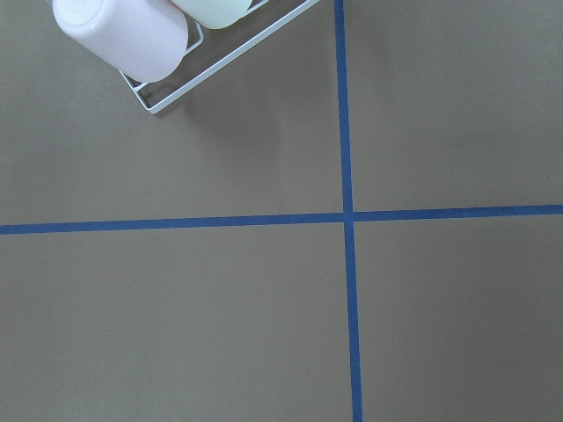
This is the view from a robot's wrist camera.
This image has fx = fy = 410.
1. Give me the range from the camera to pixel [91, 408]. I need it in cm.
about 43.4 cm
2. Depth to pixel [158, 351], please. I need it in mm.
about 433 mm
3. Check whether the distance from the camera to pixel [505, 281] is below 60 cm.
yes
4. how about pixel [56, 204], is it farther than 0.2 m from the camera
yes
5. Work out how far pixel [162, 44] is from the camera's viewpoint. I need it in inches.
about 13.2 in
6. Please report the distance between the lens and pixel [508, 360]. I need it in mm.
about 408 mm
